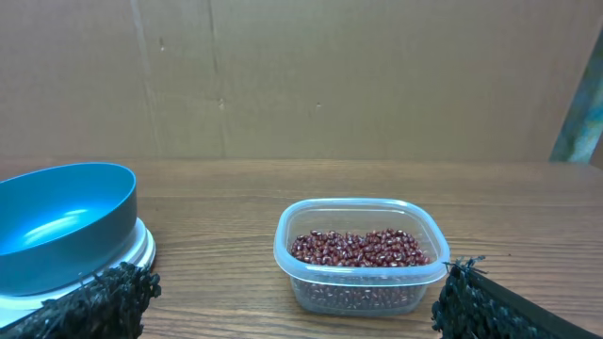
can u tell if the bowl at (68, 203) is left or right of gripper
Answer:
left
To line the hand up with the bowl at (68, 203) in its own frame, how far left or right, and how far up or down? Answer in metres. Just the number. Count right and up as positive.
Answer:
[-0.284, -0.123]
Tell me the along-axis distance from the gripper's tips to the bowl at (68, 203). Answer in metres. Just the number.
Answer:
0.246
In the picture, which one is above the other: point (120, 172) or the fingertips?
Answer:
point (120, 172)
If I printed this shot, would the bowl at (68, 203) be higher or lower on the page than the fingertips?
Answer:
higher
